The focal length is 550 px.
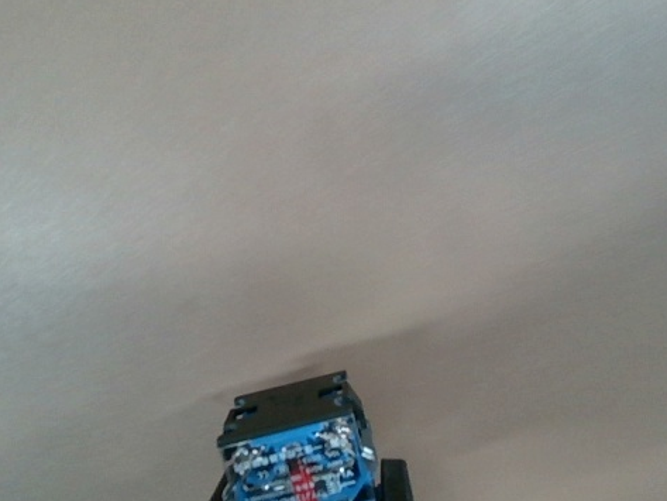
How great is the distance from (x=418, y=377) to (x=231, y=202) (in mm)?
82

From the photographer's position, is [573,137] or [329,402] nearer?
[329,402]

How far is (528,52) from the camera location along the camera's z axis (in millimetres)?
163

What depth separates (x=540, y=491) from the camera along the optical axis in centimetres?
18.5

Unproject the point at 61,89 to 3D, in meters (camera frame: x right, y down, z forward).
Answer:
(-0.078, -0.046, 0.162)

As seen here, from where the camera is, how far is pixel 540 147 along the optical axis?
0.549ft

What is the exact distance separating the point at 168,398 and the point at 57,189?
0.238ft

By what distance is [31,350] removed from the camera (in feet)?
0.57

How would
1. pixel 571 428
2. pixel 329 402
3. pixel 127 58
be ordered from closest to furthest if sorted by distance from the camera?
pixel 329 402 → pixel 127 58 → pixel 571 428

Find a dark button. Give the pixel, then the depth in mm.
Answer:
[296,462], 125 mm

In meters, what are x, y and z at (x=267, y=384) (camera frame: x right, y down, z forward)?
(-0.021, 0.044, 0.176)

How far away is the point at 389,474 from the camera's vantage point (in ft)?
0.47

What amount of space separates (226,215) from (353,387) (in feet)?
0.22

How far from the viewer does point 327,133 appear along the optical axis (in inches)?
6.50

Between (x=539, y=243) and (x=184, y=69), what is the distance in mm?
119

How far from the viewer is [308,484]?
4.88 inches

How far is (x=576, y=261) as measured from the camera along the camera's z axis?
0.17m

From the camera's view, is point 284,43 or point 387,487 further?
point 284,43
